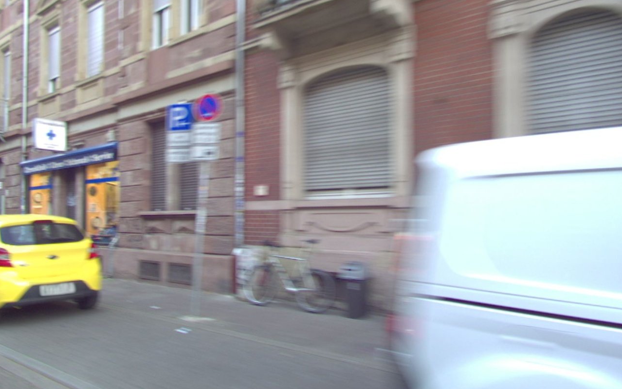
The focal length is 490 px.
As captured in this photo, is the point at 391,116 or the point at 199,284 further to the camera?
the point at 199,284

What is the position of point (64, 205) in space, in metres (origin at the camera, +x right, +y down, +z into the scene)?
(-7.09, 0.32, 13.61)

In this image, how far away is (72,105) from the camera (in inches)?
517

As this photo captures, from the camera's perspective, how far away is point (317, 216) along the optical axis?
773 centimetres

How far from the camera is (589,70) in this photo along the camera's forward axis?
5.72 metres

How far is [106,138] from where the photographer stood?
38.5 ft

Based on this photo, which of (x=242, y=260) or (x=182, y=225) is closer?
(x=242, y=260)

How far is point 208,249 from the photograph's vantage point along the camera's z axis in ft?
29.9

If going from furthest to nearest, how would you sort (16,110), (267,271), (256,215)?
(16,110) → (256,215) → (267,271)

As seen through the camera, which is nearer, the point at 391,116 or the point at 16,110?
the point at 391,116

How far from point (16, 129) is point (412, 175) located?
538 inches

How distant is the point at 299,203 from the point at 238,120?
2031 millimetres

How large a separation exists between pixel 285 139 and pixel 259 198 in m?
1.15

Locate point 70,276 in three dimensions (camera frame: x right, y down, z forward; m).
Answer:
(-3.54, 1.18, 6.92)

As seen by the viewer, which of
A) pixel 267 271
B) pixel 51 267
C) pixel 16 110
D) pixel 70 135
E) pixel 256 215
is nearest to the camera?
pixel 51 267

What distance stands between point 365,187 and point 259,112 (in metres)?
2.45

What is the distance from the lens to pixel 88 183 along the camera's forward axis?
492 inches

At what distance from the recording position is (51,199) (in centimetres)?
1362

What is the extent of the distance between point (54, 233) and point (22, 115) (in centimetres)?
893

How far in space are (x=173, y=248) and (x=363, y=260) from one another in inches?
178

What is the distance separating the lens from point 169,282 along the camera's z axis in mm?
9665

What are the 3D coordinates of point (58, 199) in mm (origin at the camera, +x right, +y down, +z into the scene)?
(-7245, 140, 13517)

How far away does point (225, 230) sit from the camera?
28.9ft
